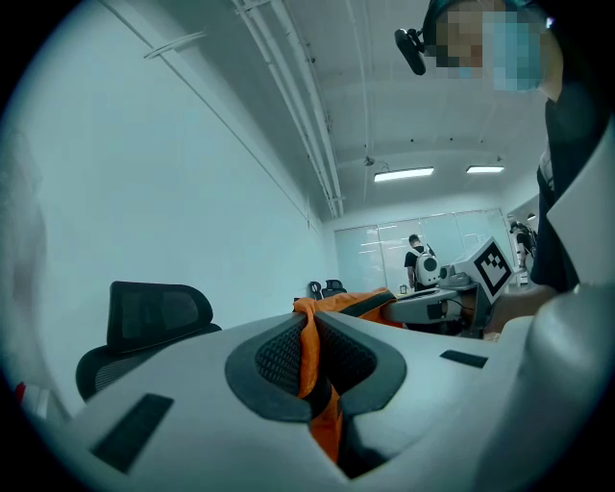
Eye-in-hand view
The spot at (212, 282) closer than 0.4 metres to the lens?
no
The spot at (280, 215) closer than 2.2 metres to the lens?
yes
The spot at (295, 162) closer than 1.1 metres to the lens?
no
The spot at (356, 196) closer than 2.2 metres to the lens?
no
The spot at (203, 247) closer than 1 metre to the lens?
yes
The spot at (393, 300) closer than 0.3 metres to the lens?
yes
